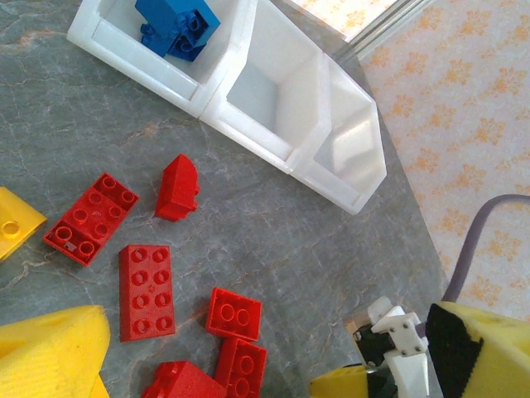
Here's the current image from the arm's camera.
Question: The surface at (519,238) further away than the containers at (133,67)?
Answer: Yep

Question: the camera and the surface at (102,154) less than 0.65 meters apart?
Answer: Yep

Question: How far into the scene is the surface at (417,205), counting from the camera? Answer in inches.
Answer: Somewhere near 26.0 inches.

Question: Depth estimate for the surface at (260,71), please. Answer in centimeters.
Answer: Approximately 45.5 centimeters.

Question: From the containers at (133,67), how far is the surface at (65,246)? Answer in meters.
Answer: My estimate is 0.157 meters.

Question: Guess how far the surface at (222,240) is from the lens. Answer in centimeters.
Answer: I'd say 30.7 centimeters.

